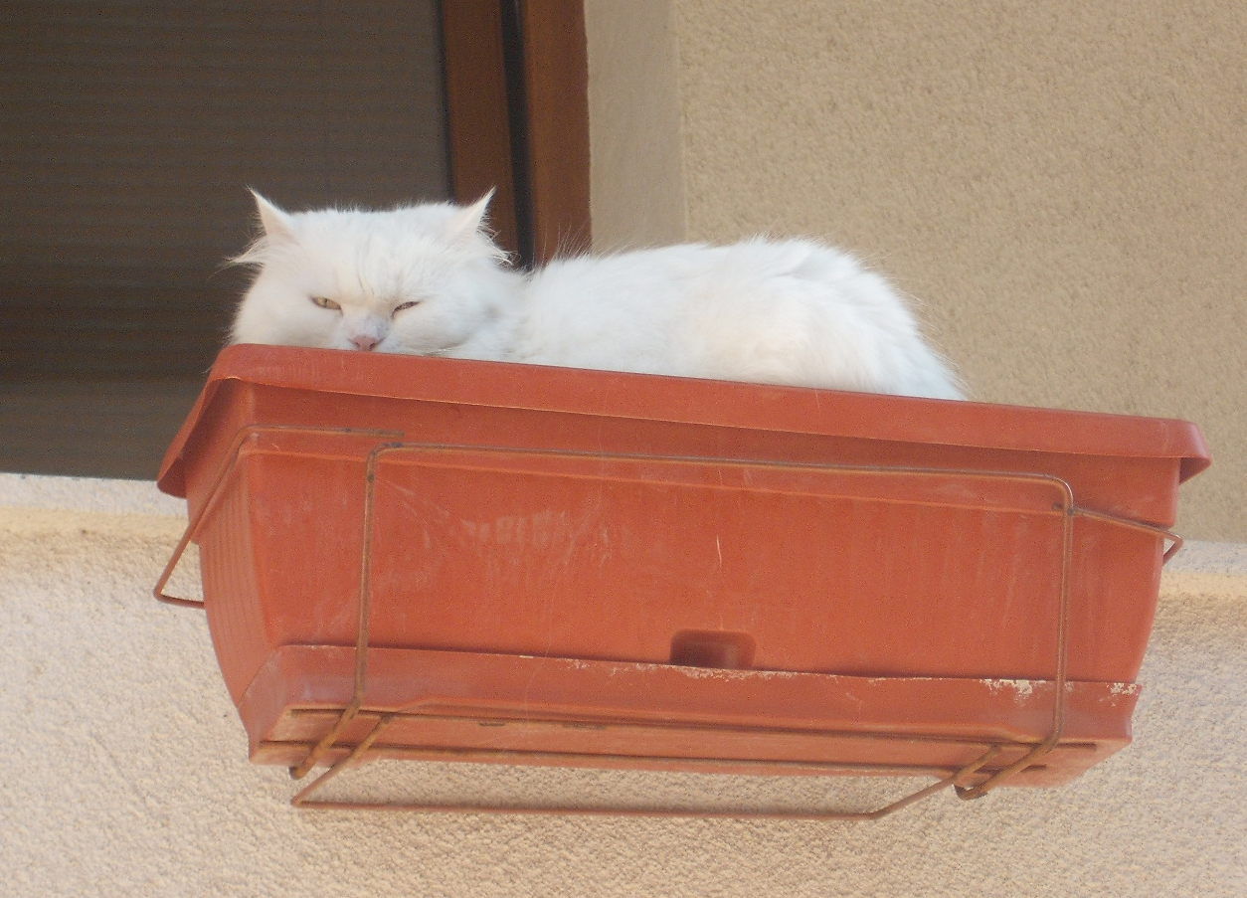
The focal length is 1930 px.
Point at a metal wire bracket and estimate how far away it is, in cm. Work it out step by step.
Position in the image: (363, 747)
Edge pixels: (153, 590), (1066, 672)
Span in the image = √((1066 − 153)² + (672 − 590)²) = 917 px
Real span ≈ 41.5 cm
Depth = focal length × real span ÷ span in the image = 1930 × 41.5 ÷ 917 = 87.3 cm
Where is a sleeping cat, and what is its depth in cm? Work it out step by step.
Position in the image: (580, 303)
Edge pixels: (236, 259), (944, 363)
Span in the image = √((944 − 236)² + (363 − 259)²) = 716 px
Real span ≈ 38.3 cm
Depth = focal length × real span ÷ span in the image = 1930 × 38.3 ÷ 716 = 103.2 cm
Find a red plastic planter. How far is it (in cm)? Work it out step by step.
Position in the image: (673, 570)
Edge pixels: (187, 533), (1153, 600)
Span in the image = √((1153 − 187)² + (600 − 533)²) = 968 px
Real span ≈ 43.4 cm
Depth = focal length × real span ÷ span in the image = 1930 × 43.4 ÷ 968 = 86.5 cm
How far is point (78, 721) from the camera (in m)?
1.047
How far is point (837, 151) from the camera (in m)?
1.332
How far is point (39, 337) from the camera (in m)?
1.374
